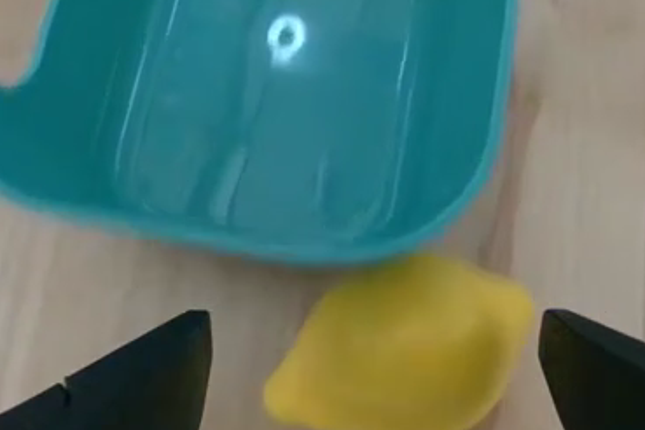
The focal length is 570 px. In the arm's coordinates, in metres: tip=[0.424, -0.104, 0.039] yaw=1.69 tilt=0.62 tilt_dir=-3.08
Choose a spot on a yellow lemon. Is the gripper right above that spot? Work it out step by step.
Yellow lemon: at (404, 355)
Going straight down, the gripper lands at: (373, 347)
Gap right in the image ~ 0.006 m
Gap up in the image ~ -0.002 m
Image right, in the arm's axes = (cos(yaw), sin(yaw)) = (cos(1.69), sin(1.69)) = (-0.119, 0.993)
Image up, in the arm's axes = (-sin(yaw), cos(yaw)) = (-0.993, -0.119)
Move = gap right * image right + gap up * image up = 0.006 * (-0.119, 0.993) + (-0.002) * (-0.993, -0.119) = (0.001, 0.006) m
Goal = tip + move = (0.424, -0.104) + (0.001, 0.006) = (0.425, -0.098) m
Length of the move = sqrt(0.001**2 + 0.006**2) = 0.006 m
Lined up (within 0.02 m)? 0.006 < 0.02, so yes
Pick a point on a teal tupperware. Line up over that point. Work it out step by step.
Teal tupperware: at (81, 130)
Going straight down, the gripper lands at: (373, 347)
Gap right in the image ~ -0.073 m
Gap up in the image ~ 0.054 m
Image right, in the arm's axes = (cos(yaw), sin(yaw)) = (cos(1.69), sin(1.69)) = (-0.119, 0.993)
Image up, in the arm's axes = (-sin(yaw), cos(yaw)) = (-0.993, -0.119)
Move = gap right * image right + gap up * image up = -0.073 * (-0.119, 0.993) + 0.054 * (-0.993, -0.119) = (-0.045, -0.079) m
Goal = tip + move = (0.424, -0.104) + (-0.045, -0.079) = (0.379, -0.183) m
Length of the move = sqrt((-0.045)**2 + (-0.079)**2) = 0.091 m
Lined up to begin with (within 0.02 m)? 0.091 >= 0.02, so no
